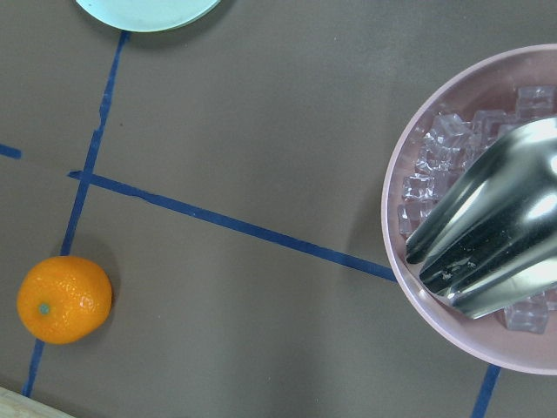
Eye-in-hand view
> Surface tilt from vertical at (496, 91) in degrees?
22°.
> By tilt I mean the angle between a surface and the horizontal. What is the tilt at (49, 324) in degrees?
8°.
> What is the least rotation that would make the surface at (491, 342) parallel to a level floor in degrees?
78°.
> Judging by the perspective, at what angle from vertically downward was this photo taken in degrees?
8°.
